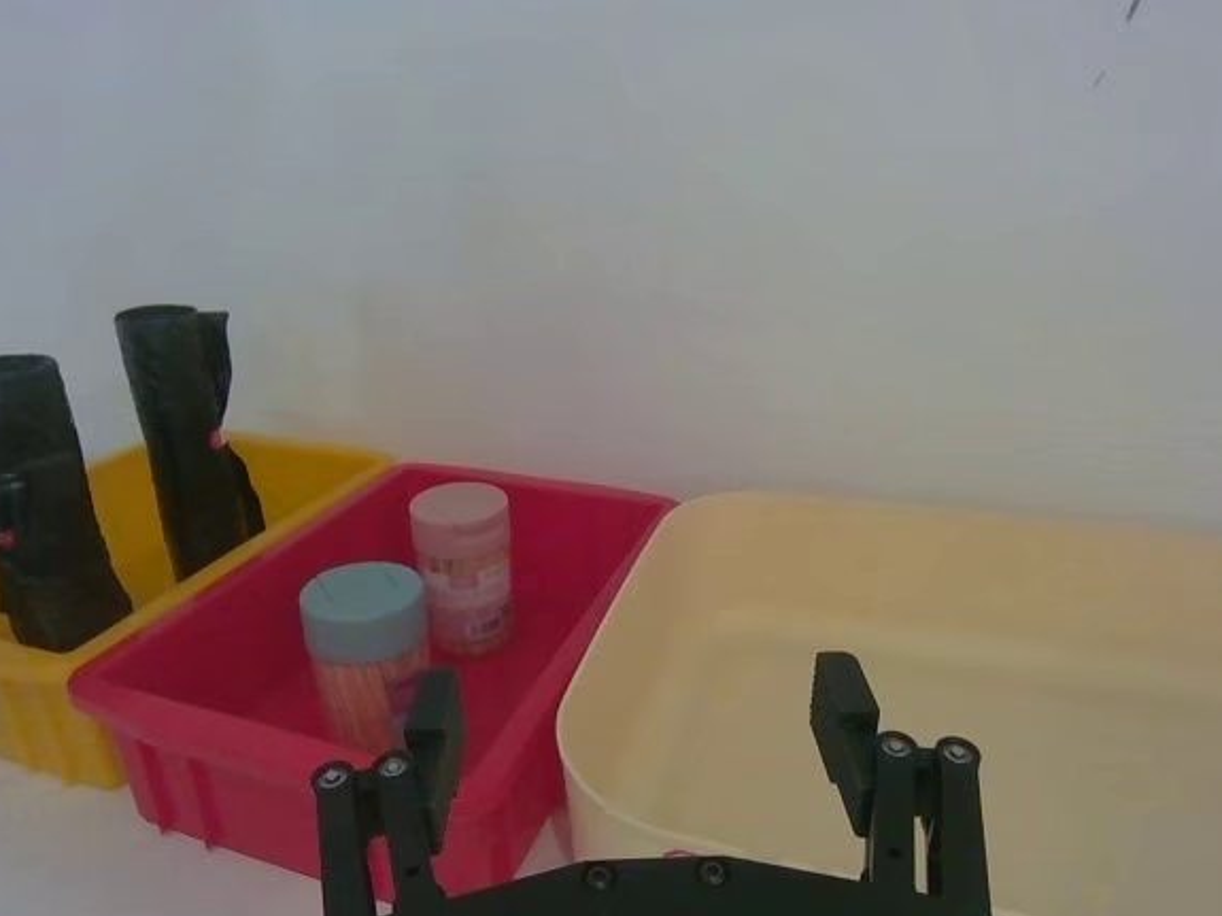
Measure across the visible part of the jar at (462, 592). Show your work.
Physical size ~ 8.6 cm
Edges: (459, 483), (464, 653)
Size in pixels = sqrt((464 - 459)**2 + (653 - 483)**2) = 170 px
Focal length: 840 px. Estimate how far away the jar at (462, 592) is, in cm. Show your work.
Distance = focal length * physical size / size in pixels = 840 * 8.6 / 170 = 42.5 cm
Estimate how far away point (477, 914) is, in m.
0.11
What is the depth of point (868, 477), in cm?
47.5
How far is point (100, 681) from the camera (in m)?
0.30
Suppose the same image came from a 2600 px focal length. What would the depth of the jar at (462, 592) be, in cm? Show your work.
Distance = focal length * physical size / size in pixels = 2600 * 8.6 / 170 = 131.5 cm
